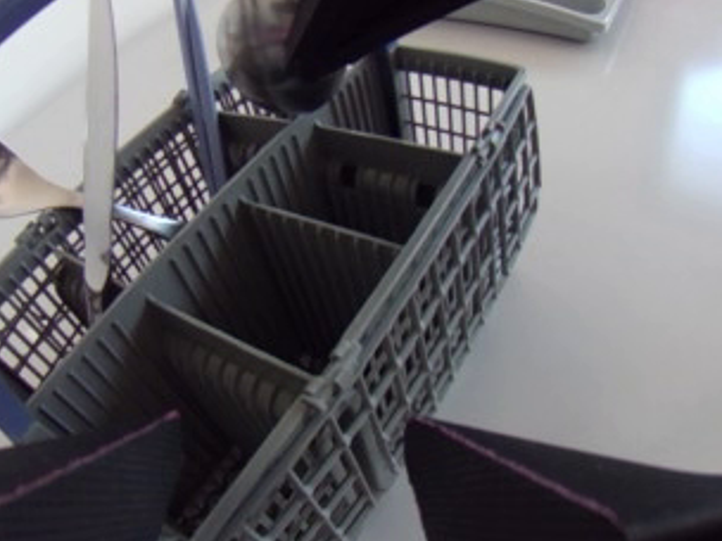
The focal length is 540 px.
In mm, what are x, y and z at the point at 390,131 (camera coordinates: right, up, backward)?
(16, 70, -267)

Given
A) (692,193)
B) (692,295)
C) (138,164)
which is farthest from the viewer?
(692,193)

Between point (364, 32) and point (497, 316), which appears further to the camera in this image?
point (497, 316)

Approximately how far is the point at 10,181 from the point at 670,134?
0.418m

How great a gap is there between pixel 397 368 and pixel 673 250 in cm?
22.0

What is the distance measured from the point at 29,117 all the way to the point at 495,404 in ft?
2.160

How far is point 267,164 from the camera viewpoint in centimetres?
19.5

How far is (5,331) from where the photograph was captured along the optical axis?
0.184 m

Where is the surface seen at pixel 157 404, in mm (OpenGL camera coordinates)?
(-70, -47, -174)

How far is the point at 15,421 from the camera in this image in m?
0.120

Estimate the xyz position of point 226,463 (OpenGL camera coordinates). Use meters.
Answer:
(-0.056, -0.083, -0.215)

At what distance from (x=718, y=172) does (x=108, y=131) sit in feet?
1.229

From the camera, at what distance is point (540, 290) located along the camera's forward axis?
10.99 inches

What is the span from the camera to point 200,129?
0.239m

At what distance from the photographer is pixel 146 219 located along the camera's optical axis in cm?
21.5

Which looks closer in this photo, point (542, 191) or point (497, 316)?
point (497, 316)

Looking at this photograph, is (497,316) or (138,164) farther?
(497,316)

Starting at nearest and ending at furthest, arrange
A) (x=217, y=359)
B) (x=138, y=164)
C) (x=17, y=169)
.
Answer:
(x=217, y=359)
(x=17, y=169)
(x=138, y=164)

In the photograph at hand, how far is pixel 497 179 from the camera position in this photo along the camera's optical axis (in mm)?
193

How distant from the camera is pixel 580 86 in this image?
408mm

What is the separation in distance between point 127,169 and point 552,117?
30.8cm

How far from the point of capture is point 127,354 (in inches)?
6.24

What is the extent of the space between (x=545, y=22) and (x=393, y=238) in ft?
1.192
